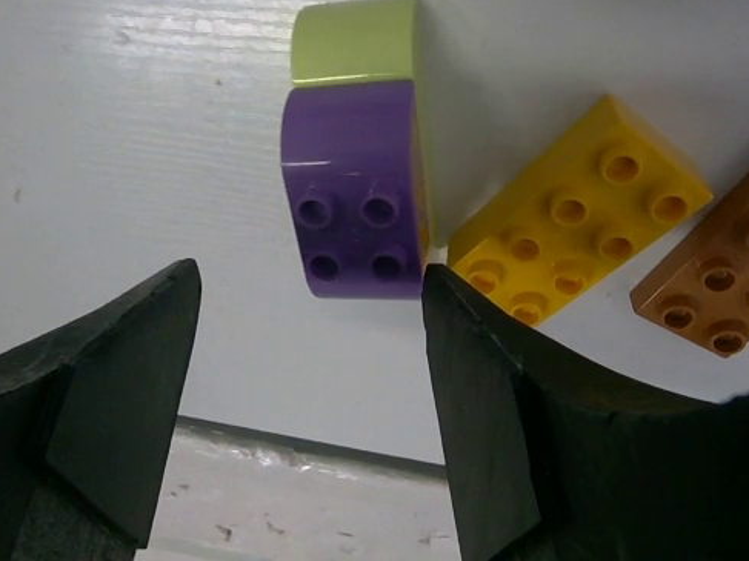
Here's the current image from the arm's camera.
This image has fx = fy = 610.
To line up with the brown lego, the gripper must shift right.
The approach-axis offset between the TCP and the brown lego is 0.6 centimeters.
